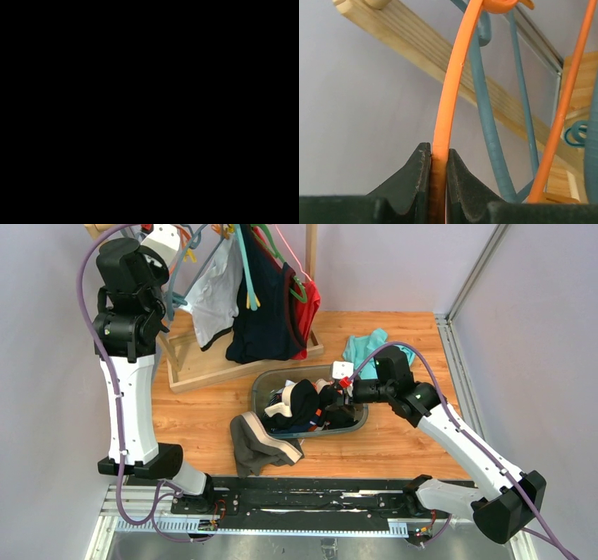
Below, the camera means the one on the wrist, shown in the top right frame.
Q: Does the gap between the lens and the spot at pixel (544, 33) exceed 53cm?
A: Yes.
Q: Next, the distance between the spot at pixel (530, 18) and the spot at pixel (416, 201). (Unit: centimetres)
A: About 65.7cm.
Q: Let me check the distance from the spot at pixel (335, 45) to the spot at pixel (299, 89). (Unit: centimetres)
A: About 7.3cm.
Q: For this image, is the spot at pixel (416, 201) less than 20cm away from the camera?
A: Yes.
